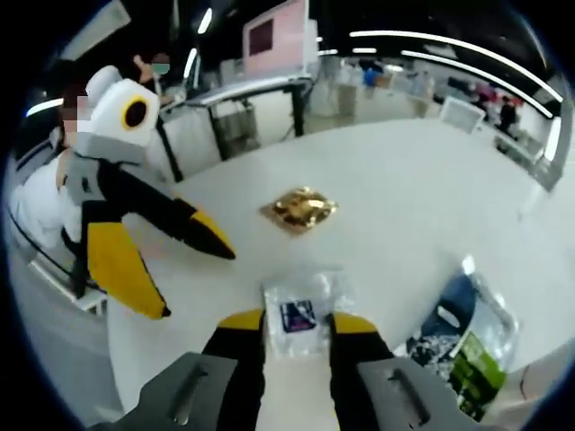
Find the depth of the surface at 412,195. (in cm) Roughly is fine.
Roughly 21 centimetres
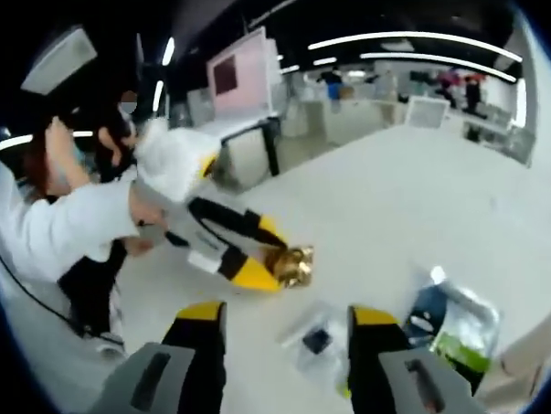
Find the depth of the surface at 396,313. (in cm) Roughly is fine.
Roughly 14 centimetres
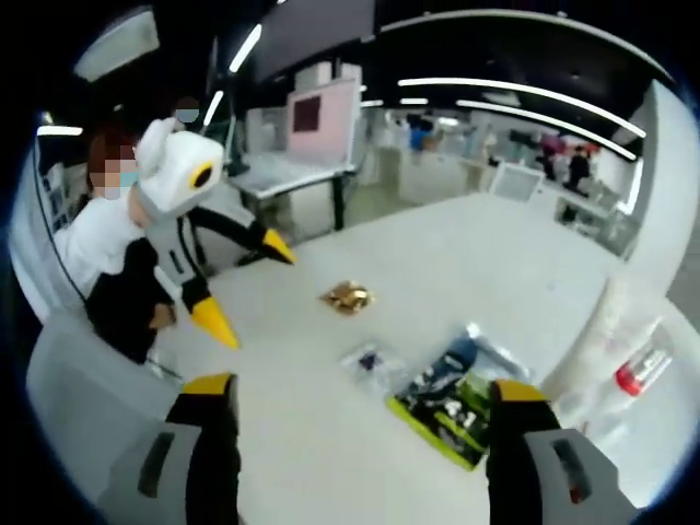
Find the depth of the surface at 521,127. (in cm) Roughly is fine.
Roughly 239 centimetres
